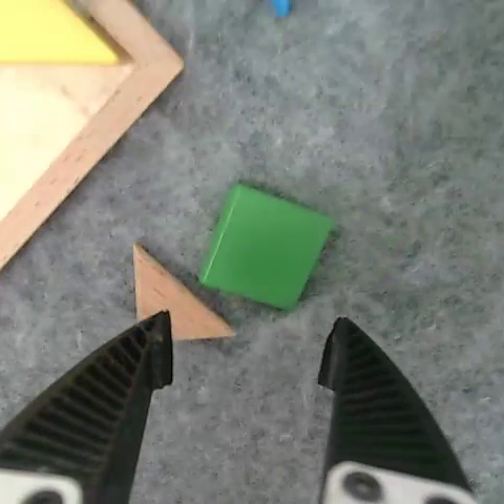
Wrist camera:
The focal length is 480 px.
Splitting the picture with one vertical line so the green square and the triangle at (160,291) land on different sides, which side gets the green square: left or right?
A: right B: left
A
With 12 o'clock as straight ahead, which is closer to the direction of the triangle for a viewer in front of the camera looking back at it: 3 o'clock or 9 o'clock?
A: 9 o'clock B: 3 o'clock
B
